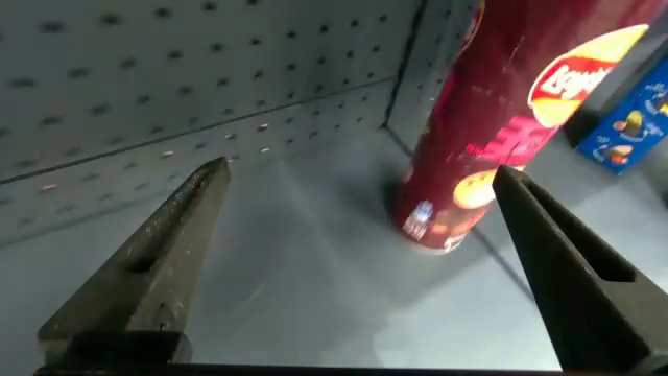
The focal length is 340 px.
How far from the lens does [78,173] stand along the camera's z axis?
0.23 meters

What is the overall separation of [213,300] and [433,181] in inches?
6.63

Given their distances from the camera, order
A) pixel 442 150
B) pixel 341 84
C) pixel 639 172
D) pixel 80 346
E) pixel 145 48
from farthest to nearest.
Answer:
pixel 639 172 → pixel 341 84 → pixel 442 150 → pixel 145 48 → pixel 80 346

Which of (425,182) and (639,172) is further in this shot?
(639,172)

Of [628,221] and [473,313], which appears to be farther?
[628,221]

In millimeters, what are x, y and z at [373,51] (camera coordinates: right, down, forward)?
(36, -116, 288)

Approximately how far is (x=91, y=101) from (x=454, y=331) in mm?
268

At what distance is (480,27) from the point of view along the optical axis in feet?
0.57

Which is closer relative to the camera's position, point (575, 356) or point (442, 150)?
point (575, 356)

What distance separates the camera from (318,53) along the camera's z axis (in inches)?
10.19

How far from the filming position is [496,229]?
30.5 centimetres

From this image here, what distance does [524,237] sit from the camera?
10.5cm

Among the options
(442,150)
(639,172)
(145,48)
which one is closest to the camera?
(145,48)

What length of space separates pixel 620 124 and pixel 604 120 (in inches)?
0.52

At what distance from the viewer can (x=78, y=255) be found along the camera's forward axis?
0.24 meters

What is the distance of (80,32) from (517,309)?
0.32m

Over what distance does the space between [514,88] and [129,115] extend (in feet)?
0.70

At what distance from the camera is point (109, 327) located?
2.59 inches

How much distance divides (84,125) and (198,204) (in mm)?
151

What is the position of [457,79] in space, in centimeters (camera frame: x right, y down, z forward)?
(7.2, -6.4, 19.7)

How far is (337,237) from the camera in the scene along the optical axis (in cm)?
27.9

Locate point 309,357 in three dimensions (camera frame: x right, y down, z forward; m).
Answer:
(-0.012, 0.104, 0.226)

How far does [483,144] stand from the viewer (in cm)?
19.7
